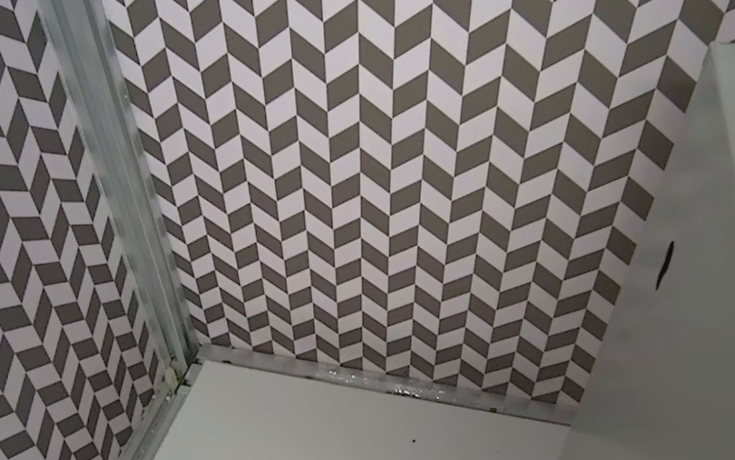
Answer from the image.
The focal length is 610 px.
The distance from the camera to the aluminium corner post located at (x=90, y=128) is 513 mm.
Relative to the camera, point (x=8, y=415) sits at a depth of 447 mm.
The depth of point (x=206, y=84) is 504 mm.
